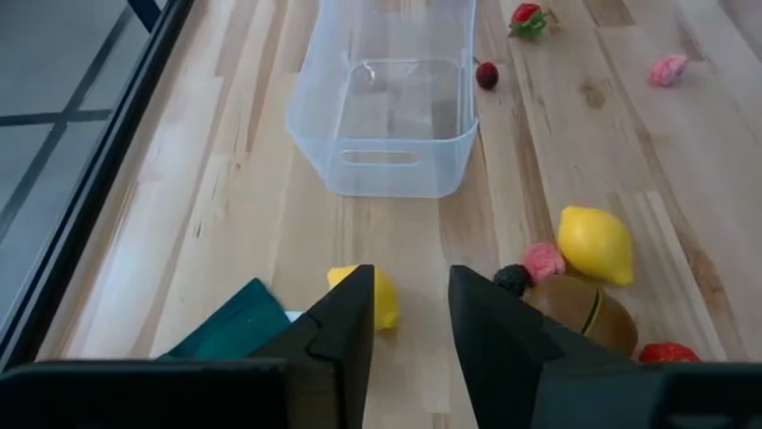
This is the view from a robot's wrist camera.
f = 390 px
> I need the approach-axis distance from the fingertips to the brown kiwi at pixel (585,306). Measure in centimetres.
Roughly 10.1 cm ahead of the tips.
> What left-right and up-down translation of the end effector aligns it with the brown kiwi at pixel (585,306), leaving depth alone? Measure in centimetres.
You'd go 11.0 cm to the right and 7.3 cm down.
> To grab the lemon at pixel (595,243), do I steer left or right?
Easy: right.
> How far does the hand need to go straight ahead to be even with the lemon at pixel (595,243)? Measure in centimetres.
Close to 14.1 cm.
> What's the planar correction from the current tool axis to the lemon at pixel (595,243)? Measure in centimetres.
To center the lemon at pixel (595,243) on the tool axis, the gripper moves 13.2 cm to the right and 4.9 cm down.
